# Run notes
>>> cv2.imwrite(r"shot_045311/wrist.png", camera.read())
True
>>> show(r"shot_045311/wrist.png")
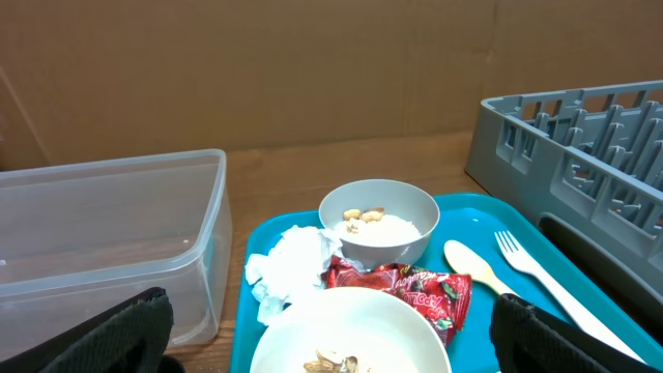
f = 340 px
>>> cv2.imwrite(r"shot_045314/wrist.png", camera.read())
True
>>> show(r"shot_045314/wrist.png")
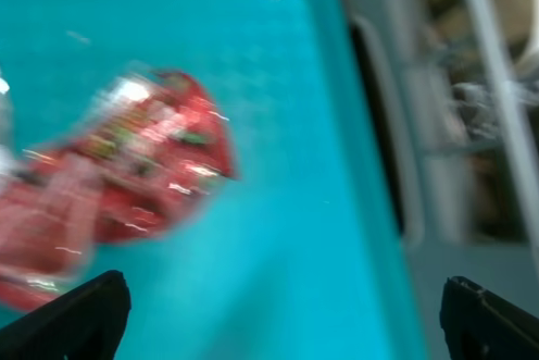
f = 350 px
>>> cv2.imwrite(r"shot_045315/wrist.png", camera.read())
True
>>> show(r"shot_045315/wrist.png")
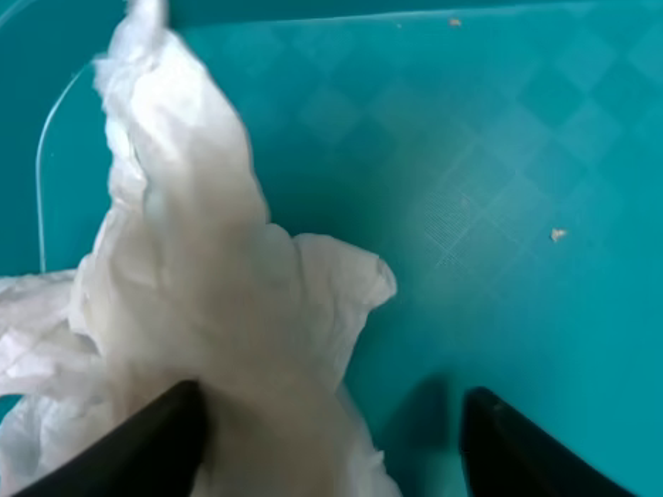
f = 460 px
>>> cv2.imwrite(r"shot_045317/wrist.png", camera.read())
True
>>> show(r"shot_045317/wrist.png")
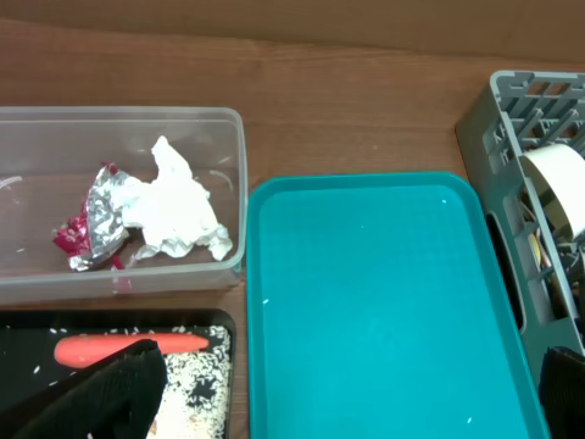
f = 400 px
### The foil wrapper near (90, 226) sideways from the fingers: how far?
279 mm left

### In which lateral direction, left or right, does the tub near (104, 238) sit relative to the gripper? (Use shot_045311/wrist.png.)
Left

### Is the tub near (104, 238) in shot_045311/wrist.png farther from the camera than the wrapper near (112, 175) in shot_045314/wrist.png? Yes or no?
Yes

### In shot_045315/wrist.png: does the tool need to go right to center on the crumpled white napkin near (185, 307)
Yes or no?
No

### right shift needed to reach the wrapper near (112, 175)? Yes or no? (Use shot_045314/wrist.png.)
No

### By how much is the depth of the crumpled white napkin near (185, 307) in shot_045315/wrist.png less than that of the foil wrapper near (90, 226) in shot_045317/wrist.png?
321 mm

